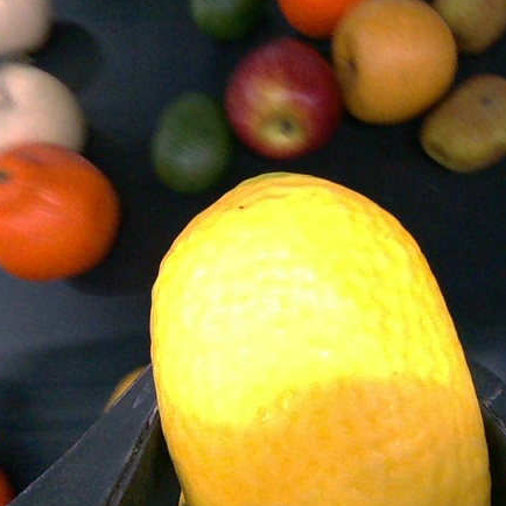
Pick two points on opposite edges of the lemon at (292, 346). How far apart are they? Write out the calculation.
Physical size ≈ 5.0 cm
Endpoints: (152, 346), (461, 346)
Size in the image = 461 - 152 = 309 px
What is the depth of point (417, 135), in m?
0.321
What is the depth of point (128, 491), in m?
0.063
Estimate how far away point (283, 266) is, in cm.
6.7
